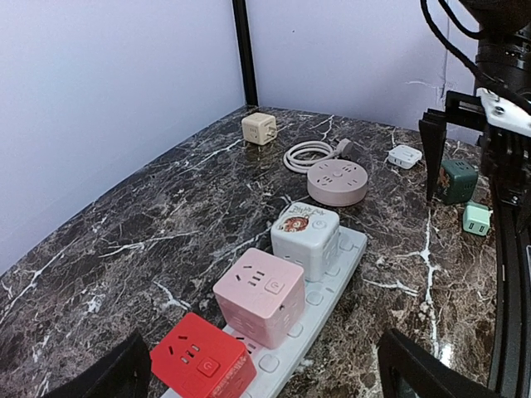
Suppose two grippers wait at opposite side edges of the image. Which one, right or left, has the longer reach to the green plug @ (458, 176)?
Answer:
left
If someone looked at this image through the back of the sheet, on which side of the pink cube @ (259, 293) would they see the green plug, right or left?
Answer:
left
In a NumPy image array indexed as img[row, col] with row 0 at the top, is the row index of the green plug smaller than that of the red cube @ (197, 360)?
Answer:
yes
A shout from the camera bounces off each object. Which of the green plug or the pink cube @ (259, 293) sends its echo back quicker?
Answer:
the pink cube
